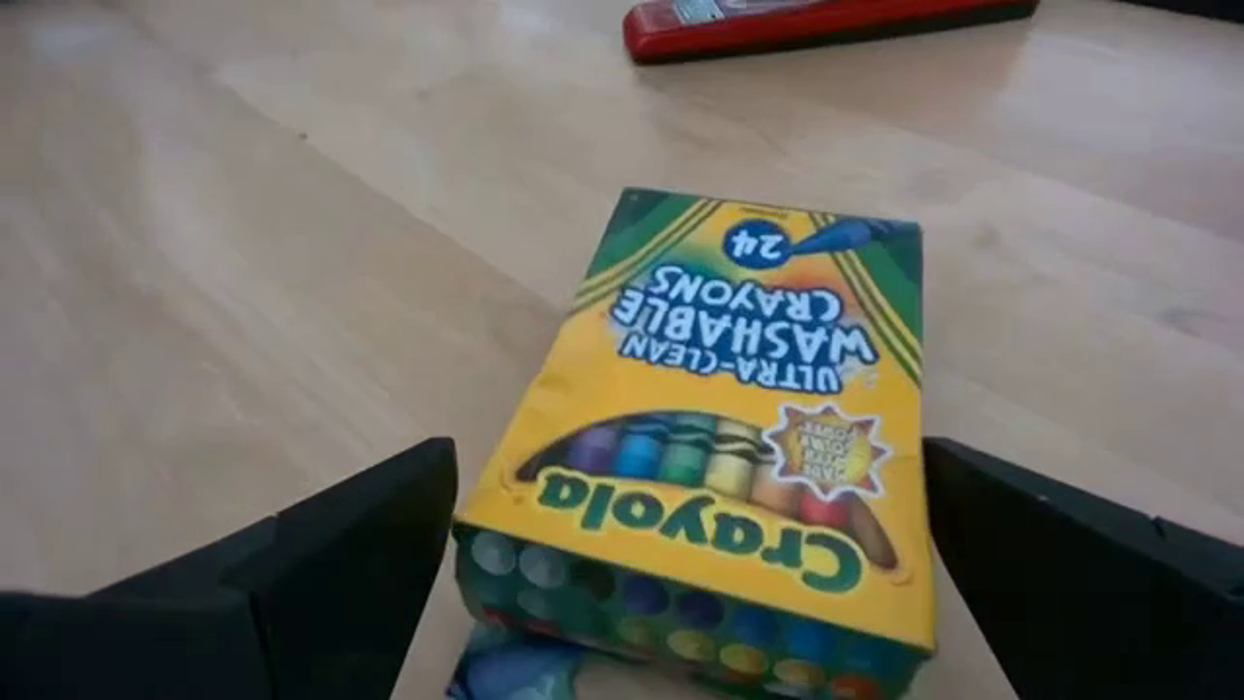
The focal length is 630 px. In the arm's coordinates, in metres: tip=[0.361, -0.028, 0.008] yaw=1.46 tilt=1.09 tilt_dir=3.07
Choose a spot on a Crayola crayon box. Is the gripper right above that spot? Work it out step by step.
Crayola crayon box: pixel (692, 525)
Where the gripper would land: (687, 459)
Error right in the picture ≈ 0.000 m
Error up in the picture ≈ -0.015 m
Picture right, in the arm's axes = (cos(yaw), sin(yaw)) = (cos(1.46), sin(1.46)) = (0.111, 0.994)
Picture up, in the arm's axes = (-sin(yaw), cos(yaw)) = (-0.994, 0.111)
Move = error right × picture right + error up × picture up = 0.000 × (0.111, 0.994) + (-0.015) × (-0.994, 0.111) = (0.015, -0.002) m
New position = tip + move = (0.361, -0.028) + (0.015, -0.002) = (0.376, -0.030) m
Distance to move = √(0.015² + (-0.002)²) = 0.015 m
Lined up (within 0.02 m)? 0.015 < 0.02, so yes
